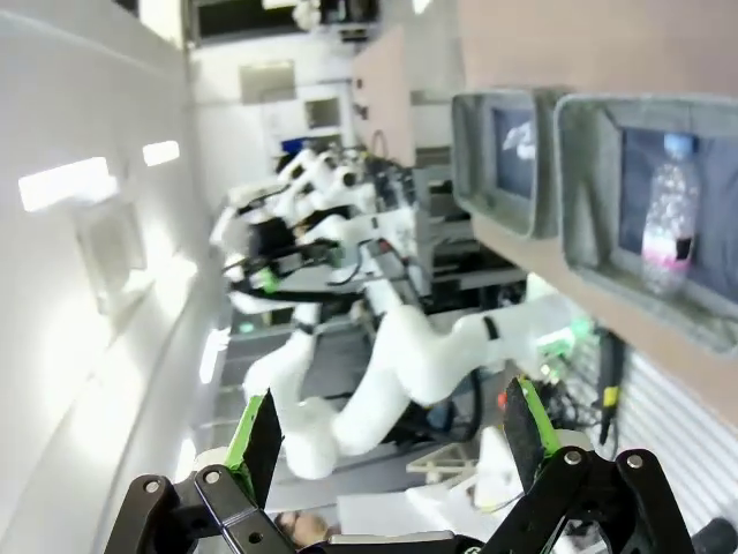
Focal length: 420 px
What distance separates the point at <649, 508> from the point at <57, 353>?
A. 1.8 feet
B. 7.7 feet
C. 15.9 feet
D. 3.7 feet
B.
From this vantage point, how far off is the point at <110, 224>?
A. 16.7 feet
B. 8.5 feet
B.
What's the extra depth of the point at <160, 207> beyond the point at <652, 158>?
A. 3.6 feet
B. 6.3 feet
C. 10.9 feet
C.
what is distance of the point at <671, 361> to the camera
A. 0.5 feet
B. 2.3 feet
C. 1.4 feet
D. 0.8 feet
C.
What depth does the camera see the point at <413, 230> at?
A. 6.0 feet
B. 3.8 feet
A.
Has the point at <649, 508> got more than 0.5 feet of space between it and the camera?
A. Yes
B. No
B.
